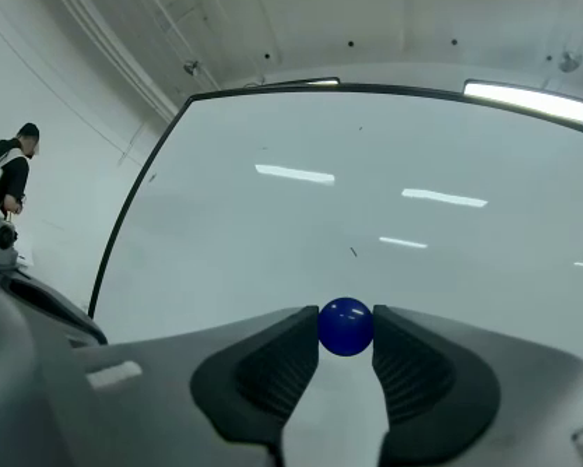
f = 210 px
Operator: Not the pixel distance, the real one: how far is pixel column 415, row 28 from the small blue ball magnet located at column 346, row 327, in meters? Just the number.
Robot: 2.54
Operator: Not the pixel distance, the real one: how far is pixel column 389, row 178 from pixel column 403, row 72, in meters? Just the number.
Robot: 2.22
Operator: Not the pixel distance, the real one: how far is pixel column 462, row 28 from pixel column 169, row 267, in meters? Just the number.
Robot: 2.66
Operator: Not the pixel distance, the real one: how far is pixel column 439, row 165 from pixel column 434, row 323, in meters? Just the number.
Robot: 0.20
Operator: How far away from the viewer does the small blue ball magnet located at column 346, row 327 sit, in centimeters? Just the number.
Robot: 11
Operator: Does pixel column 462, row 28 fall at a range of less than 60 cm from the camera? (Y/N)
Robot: N.
